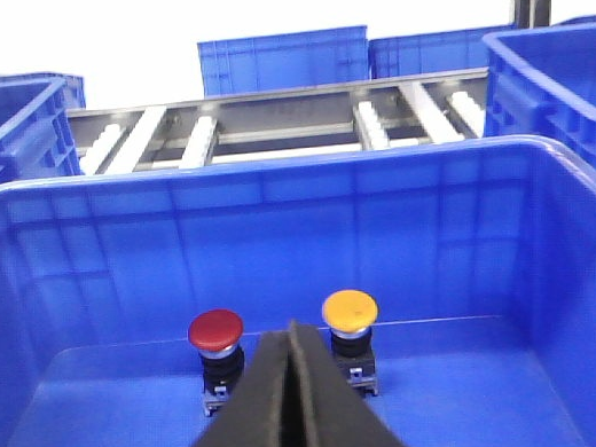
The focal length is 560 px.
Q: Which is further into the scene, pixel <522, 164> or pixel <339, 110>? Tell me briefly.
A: That would be pixel <339, 110>.
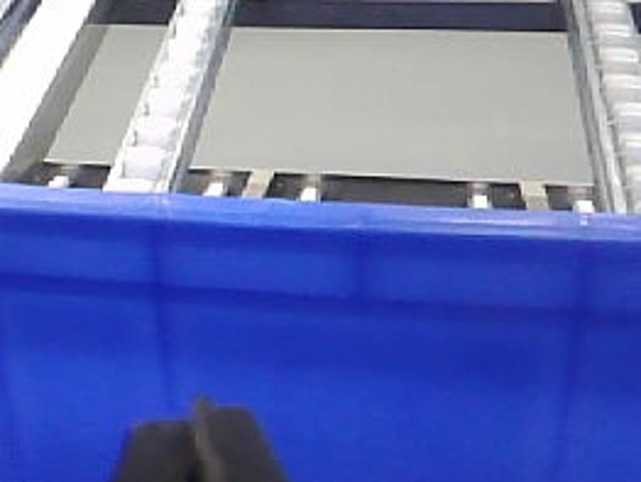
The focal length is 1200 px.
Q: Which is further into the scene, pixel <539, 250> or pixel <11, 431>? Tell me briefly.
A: That would be pixel <11, 431>.
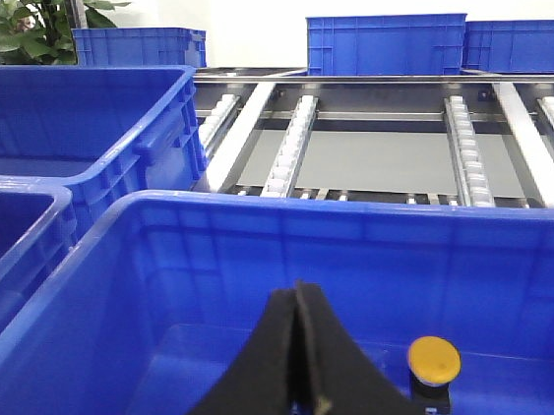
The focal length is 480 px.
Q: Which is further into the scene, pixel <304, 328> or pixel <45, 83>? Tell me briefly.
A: That would be pixel <45, 83>.
